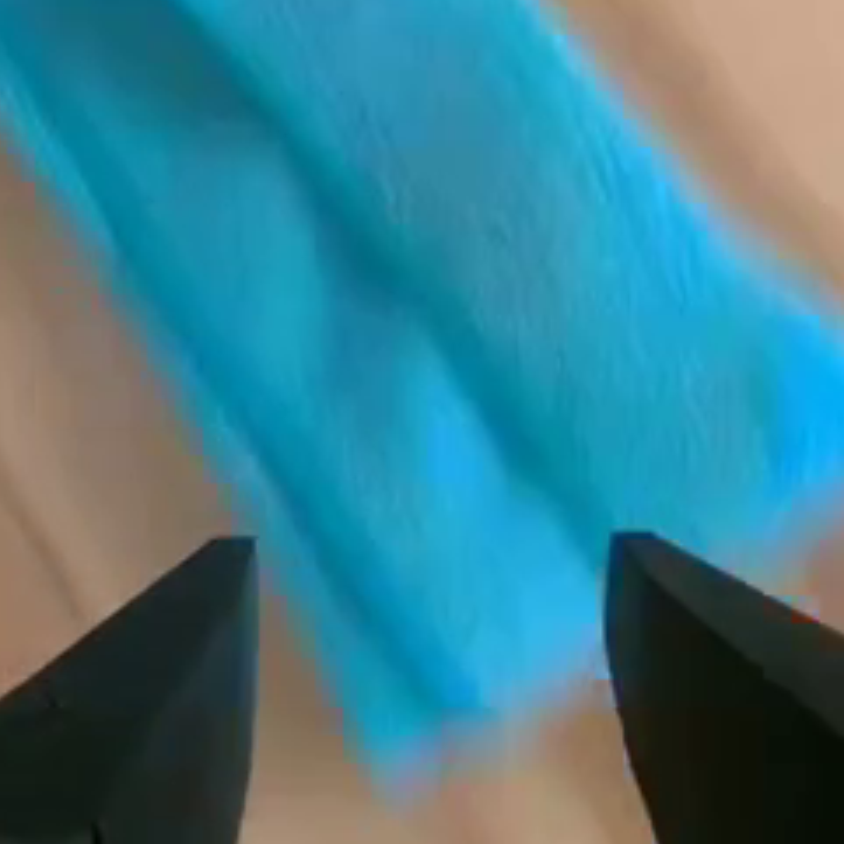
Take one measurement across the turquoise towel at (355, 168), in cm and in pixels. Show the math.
True span ≈ 9.2 cm
Edge pixels: (133, 307), (564, 39)
Span in the image = sqrt((564 - 133)^2 + (307 - 39)^2) = 508 px
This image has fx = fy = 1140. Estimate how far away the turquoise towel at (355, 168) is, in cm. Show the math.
Depth = focal length * true span / span in the image = 1140 * 9.2 / 508 = 20.6 cm
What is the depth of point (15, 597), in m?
0.21
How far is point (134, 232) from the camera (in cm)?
21.3
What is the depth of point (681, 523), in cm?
18.1
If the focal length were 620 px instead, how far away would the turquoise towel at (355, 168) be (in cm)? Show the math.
Depth = focal length * true span / span in the image = 620 * 9.2 / 508 = 11.2 cm
